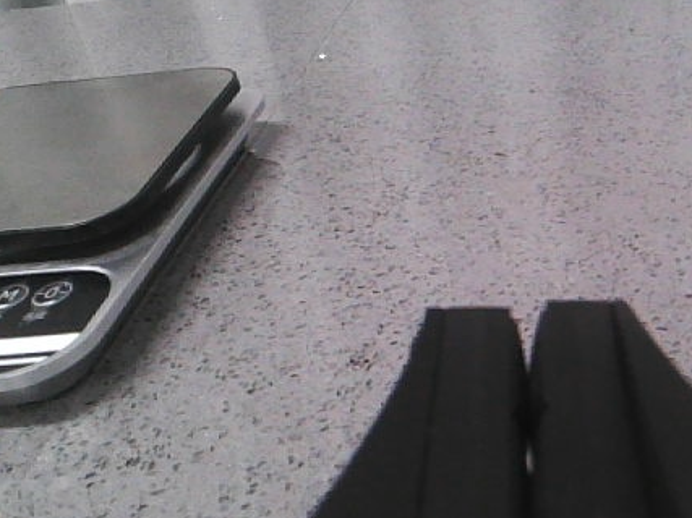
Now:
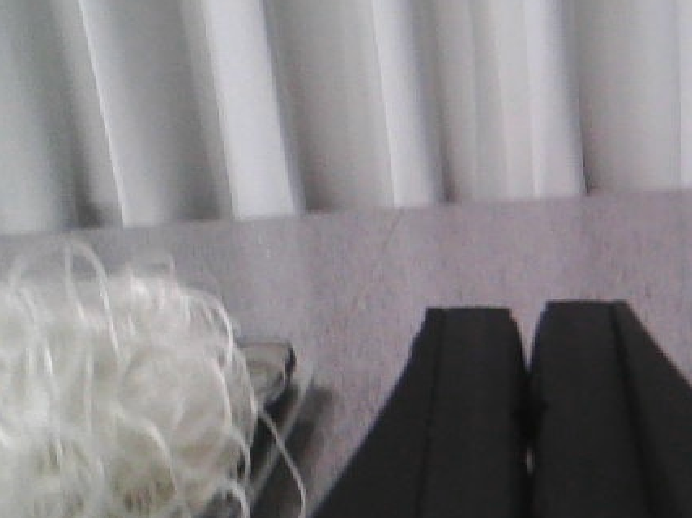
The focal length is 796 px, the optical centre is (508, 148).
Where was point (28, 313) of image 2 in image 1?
out of view
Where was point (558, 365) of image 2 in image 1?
on the gripper
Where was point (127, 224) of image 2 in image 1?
[70, 0]
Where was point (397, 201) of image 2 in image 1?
out of view
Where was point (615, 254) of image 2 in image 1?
[596, 1]
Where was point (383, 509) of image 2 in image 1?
on the gripper
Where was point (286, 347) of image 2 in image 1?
[228, 70]
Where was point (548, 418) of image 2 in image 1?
on the gripper
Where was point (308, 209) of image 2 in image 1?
out of view
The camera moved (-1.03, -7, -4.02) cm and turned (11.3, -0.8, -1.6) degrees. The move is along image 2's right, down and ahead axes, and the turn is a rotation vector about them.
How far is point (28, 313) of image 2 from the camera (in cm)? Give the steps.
Match in image 1: out of view, so can't triangulate
Depth by eye ≈ 31.9 cm
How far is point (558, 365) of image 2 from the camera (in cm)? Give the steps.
Match in image 1: it moves with the camera, so can't triangulate
Depth by eye ≈ 9.4 cm
